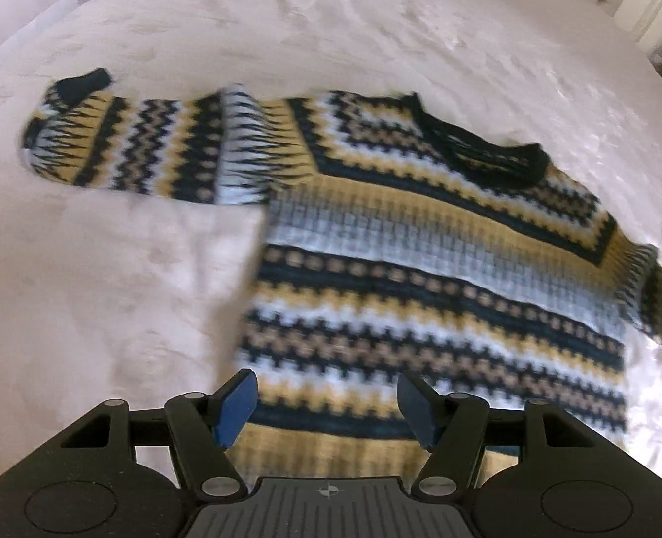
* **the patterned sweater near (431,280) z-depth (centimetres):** 29.7
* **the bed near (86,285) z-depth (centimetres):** 24.4
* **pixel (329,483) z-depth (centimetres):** 6.0
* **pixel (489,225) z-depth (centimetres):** 33.9
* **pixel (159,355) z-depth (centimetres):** 23.7
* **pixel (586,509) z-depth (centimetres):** 4.2
